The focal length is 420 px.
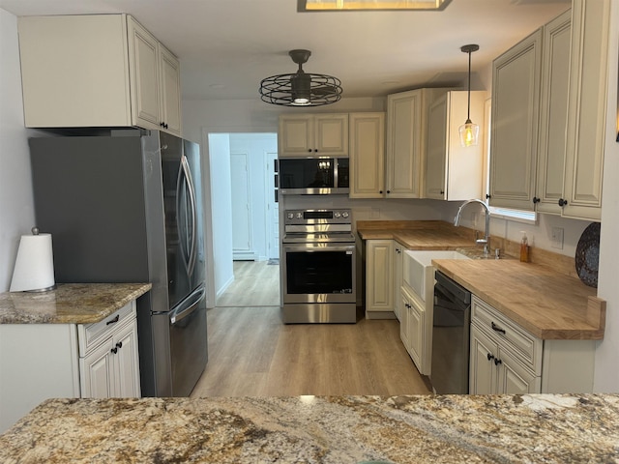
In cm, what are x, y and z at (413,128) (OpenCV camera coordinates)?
(102, -102, 411)

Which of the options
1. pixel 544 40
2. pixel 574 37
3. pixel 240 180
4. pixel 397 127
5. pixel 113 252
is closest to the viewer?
pixel 574 37

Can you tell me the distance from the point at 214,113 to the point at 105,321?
3.29m

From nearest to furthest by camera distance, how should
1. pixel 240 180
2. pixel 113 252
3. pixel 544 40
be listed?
pixel 544 40 → pixel 113 252 → pixel 240 180

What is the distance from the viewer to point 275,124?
15.5ft

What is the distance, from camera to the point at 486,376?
196 centimetres

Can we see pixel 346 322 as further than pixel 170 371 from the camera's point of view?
Yes

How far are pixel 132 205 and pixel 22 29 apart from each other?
3.71 feet

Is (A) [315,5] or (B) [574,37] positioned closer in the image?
(B) [574,37]

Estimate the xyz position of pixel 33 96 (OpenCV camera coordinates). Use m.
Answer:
(-1.54, -0.76, 2.34)

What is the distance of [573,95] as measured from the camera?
1.68 meters

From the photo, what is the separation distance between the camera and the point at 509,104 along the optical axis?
2.35 metres

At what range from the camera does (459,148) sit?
3.49 metres

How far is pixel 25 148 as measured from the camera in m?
2.34

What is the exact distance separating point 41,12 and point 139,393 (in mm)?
2145

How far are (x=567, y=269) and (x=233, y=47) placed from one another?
2515 millimetres

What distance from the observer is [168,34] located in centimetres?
261

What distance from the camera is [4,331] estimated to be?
1.79 m

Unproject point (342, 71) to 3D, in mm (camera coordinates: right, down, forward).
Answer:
(279, -1348, 3516)

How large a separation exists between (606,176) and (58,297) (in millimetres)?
2389

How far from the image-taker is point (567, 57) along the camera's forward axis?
181 cm

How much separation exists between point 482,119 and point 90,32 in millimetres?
2856

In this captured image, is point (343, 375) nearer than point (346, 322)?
Yes
